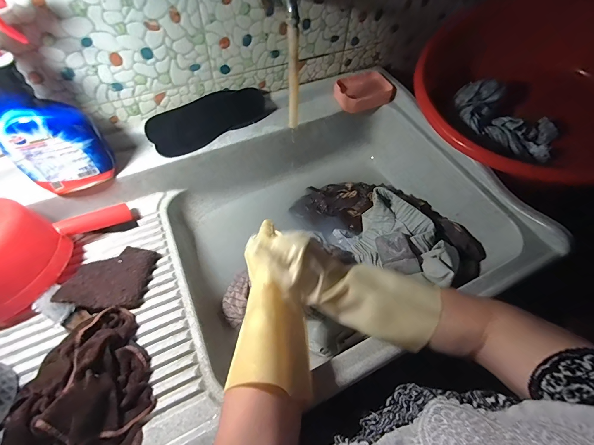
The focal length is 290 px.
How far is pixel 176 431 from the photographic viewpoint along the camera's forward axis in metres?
0.353

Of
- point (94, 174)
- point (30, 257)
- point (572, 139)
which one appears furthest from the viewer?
point (572, 139)

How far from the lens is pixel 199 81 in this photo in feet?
1.826

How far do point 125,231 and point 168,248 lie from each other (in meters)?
0.100

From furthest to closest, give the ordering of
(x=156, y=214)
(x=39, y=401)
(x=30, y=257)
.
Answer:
(x=156, y=214) → (x=30, y=257) → (x=39, y=401)

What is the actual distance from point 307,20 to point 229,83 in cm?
19.2

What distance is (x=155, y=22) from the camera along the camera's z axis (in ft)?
1.492

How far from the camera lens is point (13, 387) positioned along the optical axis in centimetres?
37.6

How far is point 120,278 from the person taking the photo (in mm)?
469

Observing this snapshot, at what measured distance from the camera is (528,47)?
2.640 ft

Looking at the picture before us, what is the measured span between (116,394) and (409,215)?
1.868 feet

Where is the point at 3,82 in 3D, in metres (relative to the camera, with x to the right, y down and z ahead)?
(-0.382, -0.182, 0.377)

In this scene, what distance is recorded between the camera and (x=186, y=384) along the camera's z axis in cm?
38.8

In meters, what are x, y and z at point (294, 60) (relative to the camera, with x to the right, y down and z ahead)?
(-0.004, -0.279, 0.497)

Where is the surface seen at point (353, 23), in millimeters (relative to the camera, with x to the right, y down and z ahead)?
(119, -418, 607)

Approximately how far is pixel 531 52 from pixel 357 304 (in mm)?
929

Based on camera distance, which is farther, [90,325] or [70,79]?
[70,79]

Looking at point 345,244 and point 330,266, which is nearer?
point 330,266

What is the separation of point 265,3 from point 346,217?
1.464 feet

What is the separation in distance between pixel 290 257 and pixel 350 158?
1.619 ft

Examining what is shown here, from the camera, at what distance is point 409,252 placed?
0.555 m

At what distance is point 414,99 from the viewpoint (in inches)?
25.44
